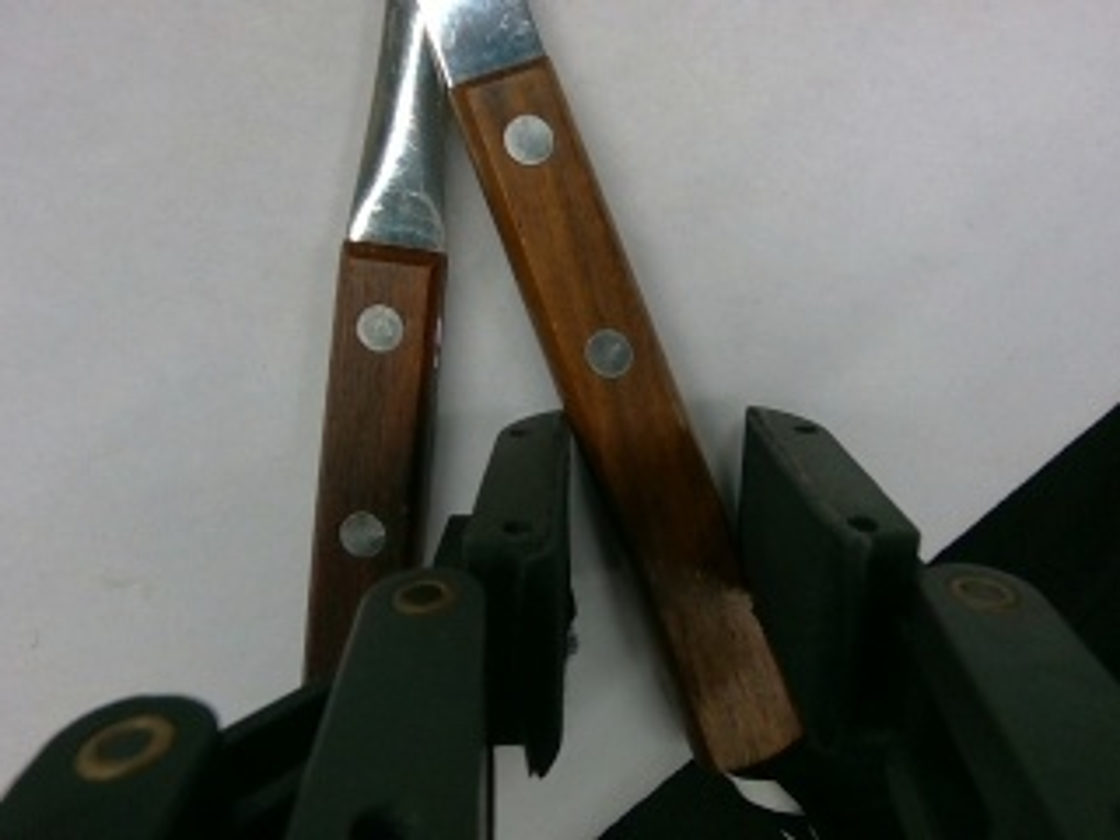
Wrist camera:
| the knife handle at pixel (575,281) length estimate (centimetres) | 9 |
